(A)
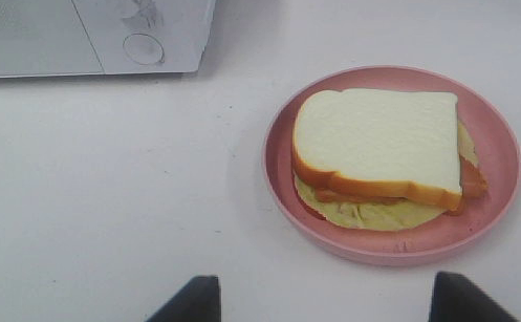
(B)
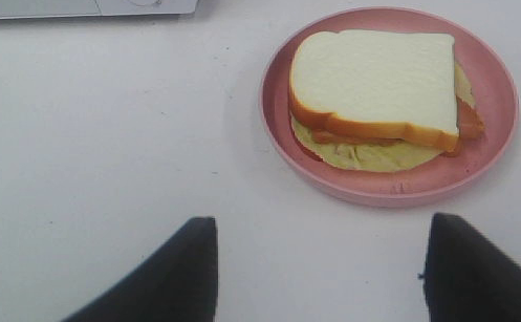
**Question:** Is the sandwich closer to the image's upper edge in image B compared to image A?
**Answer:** yes

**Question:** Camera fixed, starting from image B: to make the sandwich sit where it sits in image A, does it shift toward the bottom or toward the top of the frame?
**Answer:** toward the bottom

